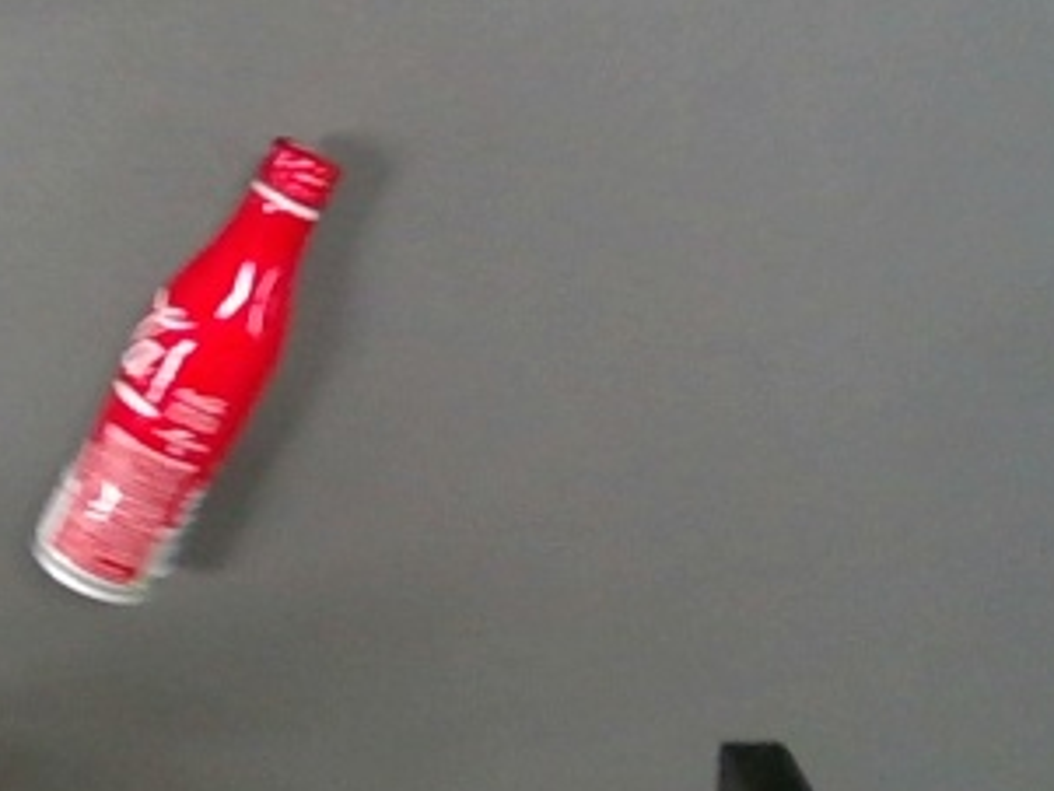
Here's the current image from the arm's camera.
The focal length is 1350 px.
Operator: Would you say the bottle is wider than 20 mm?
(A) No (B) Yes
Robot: (B) Yes
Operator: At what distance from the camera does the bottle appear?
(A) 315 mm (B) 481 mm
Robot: (B) 481 mm
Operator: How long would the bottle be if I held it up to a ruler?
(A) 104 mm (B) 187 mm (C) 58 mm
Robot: (B) 187 mm
